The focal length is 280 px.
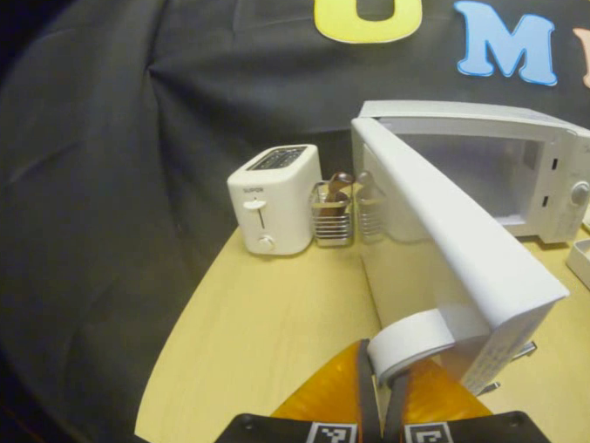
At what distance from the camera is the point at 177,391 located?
10.83 inches

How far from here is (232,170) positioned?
0.800 m

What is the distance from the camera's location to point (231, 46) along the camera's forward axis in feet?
2.043

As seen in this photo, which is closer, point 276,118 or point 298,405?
point 298,405

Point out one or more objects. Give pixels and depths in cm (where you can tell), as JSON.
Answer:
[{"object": "white toaster", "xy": [274, 197], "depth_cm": 44.7}, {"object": "white microwave", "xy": [508, 165], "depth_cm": 43.4}, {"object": "wire rack", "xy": [335, 217]}]

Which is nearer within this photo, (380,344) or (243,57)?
(380,344)

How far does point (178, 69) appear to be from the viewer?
2.139ft

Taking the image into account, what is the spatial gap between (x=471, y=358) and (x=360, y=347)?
58 millimetres

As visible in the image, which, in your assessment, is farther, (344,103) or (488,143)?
(344,103)

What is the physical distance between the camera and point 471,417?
0.057 metres

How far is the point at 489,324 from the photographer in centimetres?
6.6

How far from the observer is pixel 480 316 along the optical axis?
7.1 cm

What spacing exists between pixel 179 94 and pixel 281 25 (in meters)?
0.355

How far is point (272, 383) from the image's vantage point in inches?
11.05

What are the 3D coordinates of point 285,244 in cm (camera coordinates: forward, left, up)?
(49.7, 1.8, -4.6)

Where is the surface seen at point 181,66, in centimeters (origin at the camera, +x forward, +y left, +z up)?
(64.9, 37.5, 49.0)

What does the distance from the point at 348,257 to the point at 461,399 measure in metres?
0.425

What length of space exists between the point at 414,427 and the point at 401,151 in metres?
0.198
